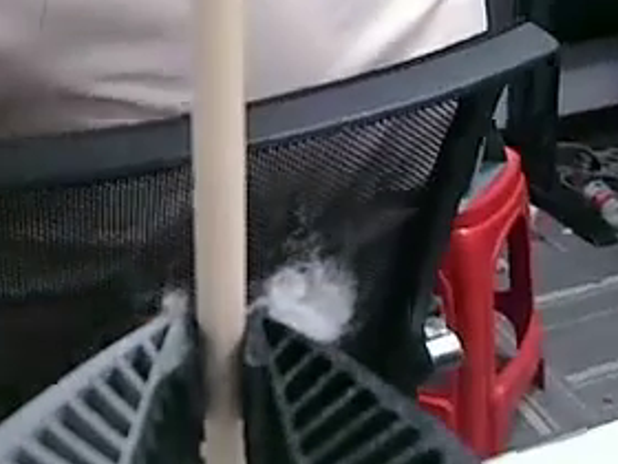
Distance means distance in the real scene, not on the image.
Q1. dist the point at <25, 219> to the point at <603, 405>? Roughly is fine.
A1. 4 feet

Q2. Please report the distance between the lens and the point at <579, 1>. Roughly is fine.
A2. 6 feet

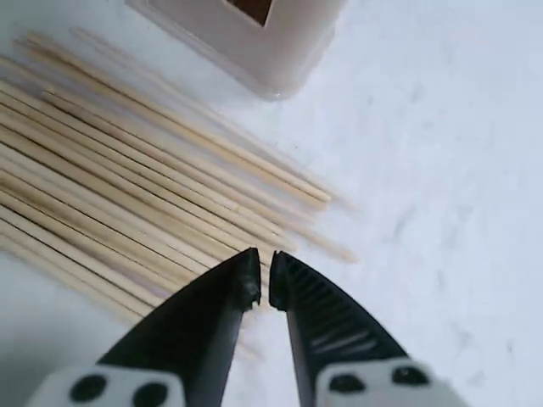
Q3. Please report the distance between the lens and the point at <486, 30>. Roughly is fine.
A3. 1 foot

